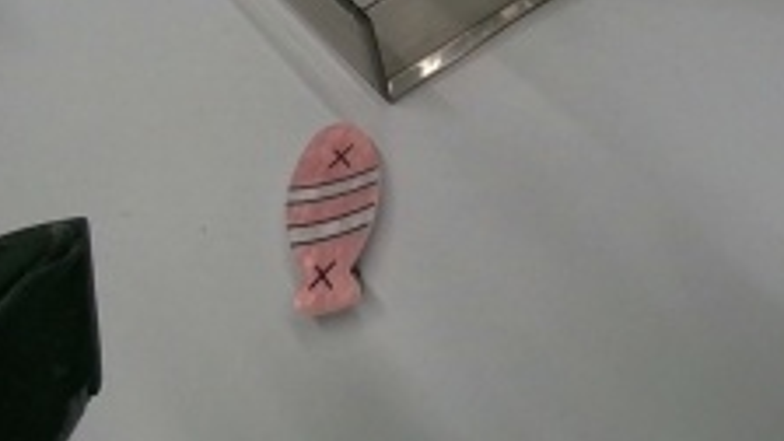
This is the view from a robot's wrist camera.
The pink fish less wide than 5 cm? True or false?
true
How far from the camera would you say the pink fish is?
about 19.0 cm
